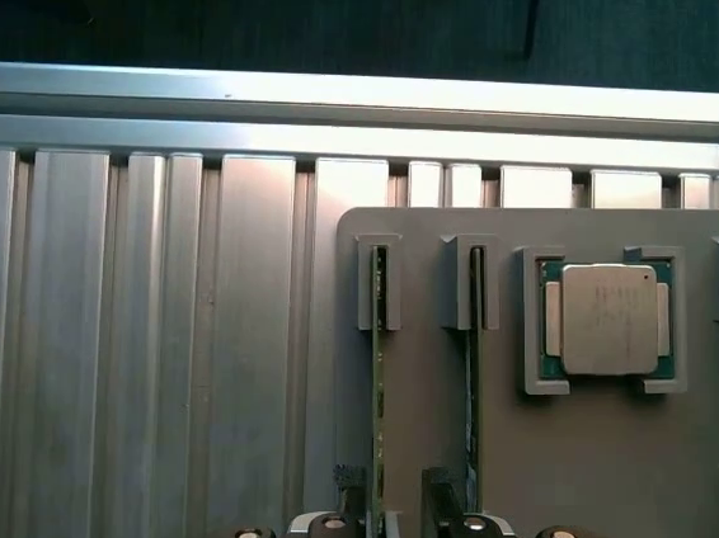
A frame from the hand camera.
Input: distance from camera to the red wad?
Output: I can't see the red wad here.
Input: What's the z-distance of the ram at (377, 358) from the camera?
Output: Approximately 18.2 cm.
Input: At which pixel can you see the square silver processor chip, and how far away, in centimeters?
Output: (606, 321), 19.0 cm
Input: How far away from the viewer does the surface at (421, 113) sit?
Output: 22.0 cm.
